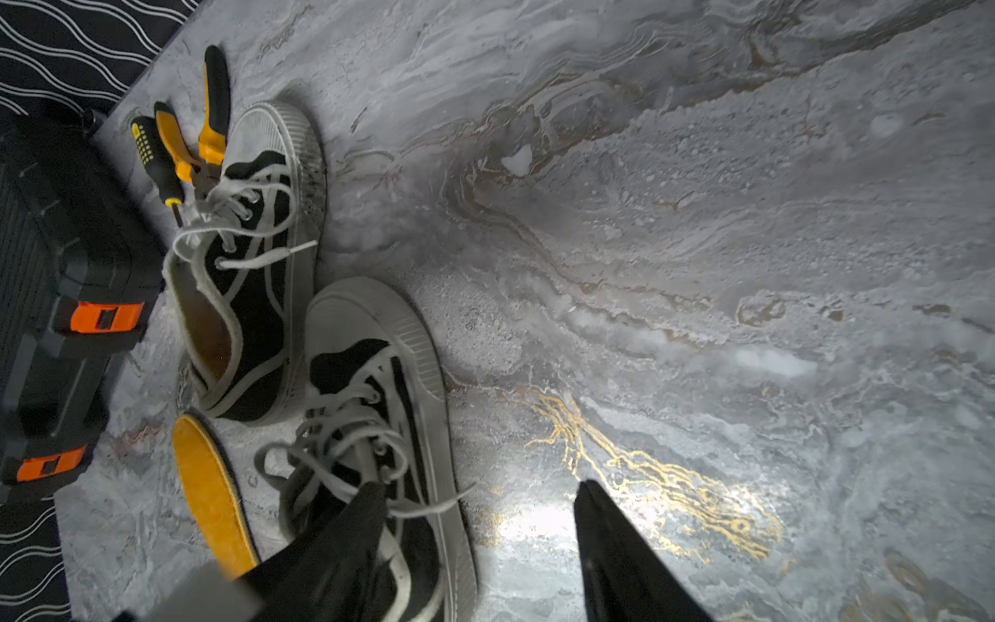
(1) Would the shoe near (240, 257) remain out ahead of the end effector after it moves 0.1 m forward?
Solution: Yes.
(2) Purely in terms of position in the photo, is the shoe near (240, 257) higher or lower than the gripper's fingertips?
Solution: In the photo, the shoe near (240, 257) appears higher than the gripper's fingertips.
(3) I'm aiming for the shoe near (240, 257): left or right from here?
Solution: Left for the shoe near (240, 257).
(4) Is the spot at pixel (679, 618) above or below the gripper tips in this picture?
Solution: In the picture, the spot at pixel (679, 618) is below the gripper tips.
